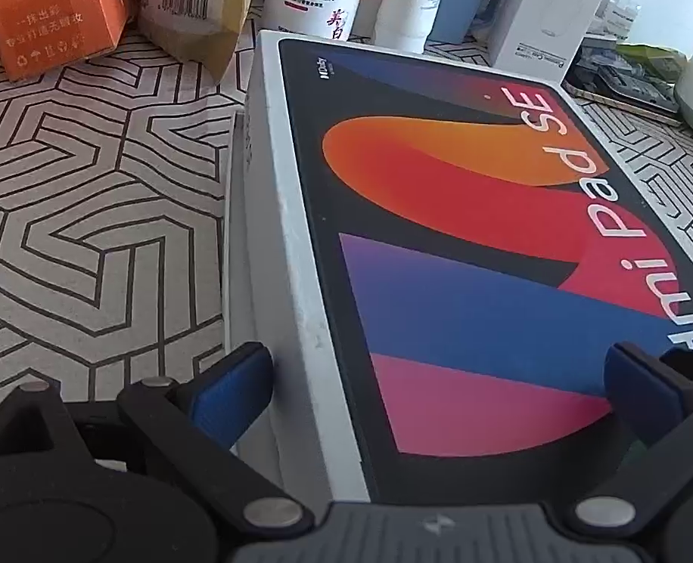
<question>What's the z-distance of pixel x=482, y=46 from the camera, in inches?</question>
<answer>Roughly 20 inches.</answer>
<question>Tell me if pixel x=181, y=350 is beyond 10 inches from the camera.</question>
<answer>nope</answer>
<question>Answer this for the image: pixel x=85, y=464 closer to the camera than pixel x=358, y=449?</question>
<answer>yep</answer>
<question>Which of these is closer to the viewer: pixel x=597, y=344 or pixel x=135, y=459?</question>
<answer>Pixel x=135, y=459 is nearer the lens.</answer>
